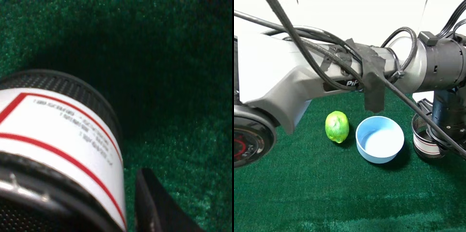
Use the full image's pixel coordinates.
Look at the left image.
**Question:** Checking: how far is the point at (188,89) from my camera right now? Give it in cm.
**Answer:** 19.5 cm

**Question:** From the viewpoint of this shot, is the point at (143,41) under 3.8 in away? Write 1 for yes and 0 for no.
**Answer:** 0

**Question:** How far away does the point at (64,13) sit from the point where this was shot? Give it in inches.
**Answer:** 7.0 in

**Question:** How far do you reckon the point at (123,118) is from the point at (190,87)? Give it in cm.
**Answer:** 4.9 cm

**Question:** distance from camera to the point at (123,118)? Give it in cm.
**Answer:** 19.2 cm

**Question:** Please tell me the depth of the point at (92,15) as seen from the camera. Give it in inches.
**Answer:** 7.1 in

